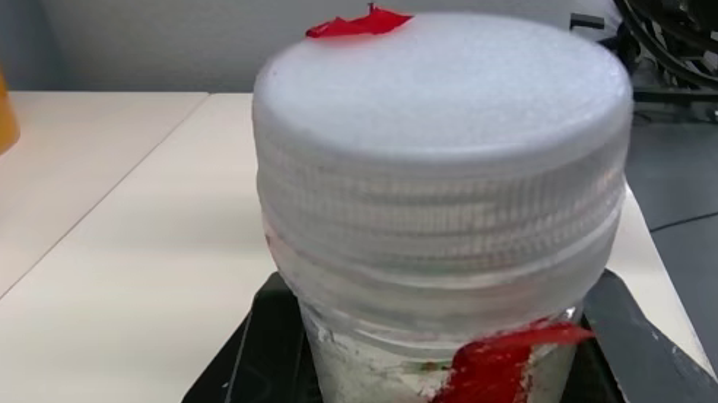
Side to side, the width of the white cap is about 3.6 cm.
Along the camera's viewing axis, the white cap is 5.6 cm out.
